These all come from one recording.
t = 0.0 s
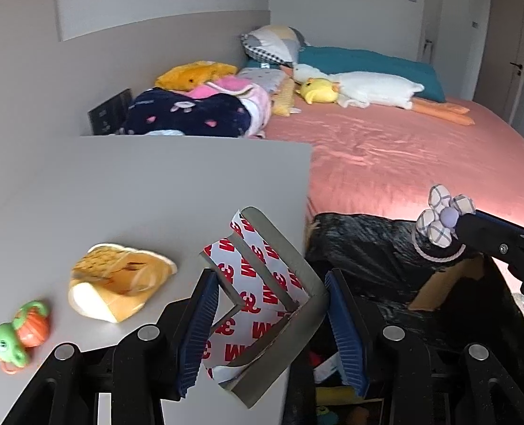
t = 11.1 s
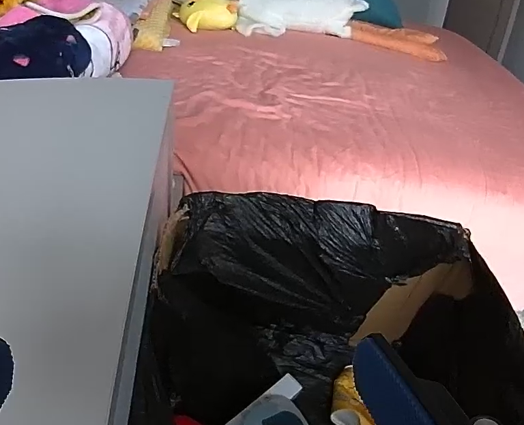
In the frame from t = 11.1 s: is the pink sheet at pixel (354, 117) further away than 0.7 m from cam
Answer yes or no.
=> yes
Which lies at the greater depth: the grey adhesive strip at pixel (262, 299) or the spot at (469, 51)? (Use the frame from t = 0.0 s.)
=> the spot at (469, 51)
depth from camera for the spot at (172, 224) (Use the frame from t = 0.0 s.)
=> approx. 0.321 m
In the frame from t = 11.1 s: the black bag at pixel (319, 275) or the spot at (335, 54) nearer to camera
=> the black bag at pixel (319, 275)
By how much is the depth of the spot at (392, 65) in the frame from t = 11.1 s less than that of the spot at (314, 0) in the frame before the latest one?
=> 0.858 m
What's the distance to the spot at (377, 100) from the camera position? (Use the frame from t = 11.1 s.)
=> approx. 1.130 m
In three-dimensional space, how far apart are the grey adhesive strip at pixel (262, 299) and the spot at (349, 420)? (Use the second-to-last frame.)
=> approx. 0.409 m
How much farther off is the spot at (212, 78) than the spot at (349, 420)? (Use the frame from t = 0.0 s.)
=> approx. 0.431 m
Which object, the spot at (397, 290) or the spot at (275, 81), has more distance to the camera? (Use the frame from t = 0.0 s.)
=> the spot at (275, 81)
